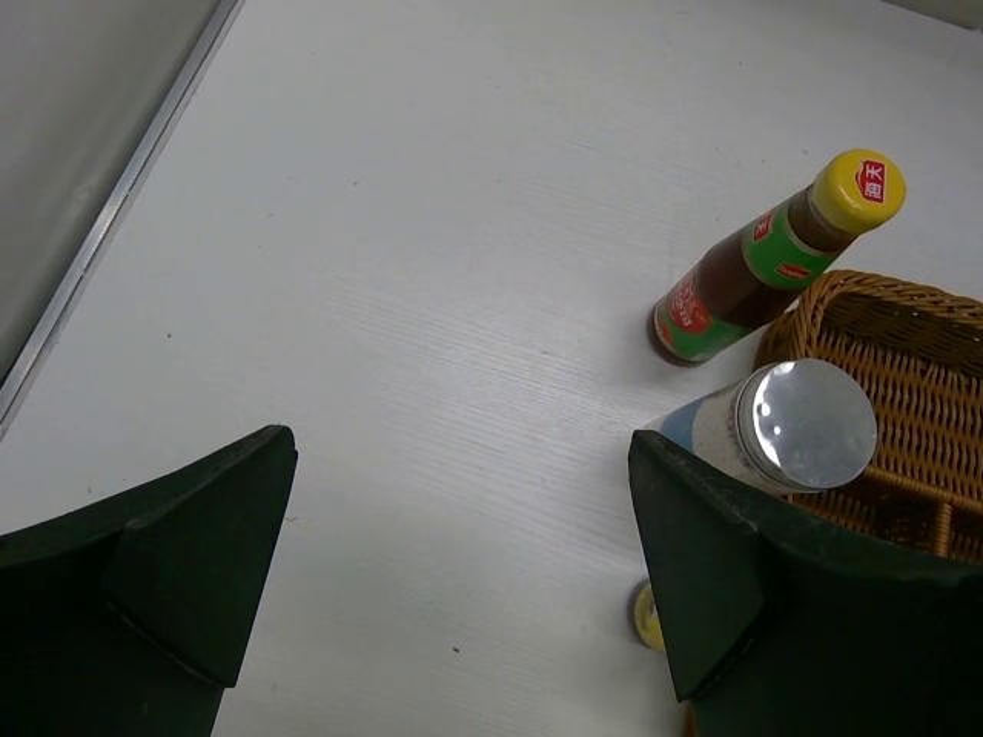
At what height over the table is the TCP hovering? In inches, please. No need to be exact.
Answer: 10 inches.
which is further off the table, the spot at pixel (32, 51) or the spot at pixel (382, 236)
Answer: The spot at pixel (32, 51).
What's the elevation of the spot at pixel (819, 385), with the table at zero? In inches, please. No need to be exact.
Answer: 6 inches.
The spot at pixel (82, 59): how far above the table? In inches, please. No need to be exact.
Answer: 1 inch.
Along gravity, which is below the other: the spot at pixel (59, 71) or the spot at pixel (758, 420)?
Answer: The spot at pixel (59, 71).
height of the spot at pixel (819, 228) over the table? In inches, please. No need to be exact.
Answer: 7 inches.
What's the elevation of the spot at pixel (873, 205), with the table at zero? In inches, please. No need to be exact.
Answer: 7 inches.
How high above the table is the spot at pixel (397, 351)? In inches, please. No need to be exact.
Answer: 0 inches.
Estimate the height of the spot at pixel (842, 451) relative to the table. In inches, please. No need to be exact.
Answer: 6 inches.
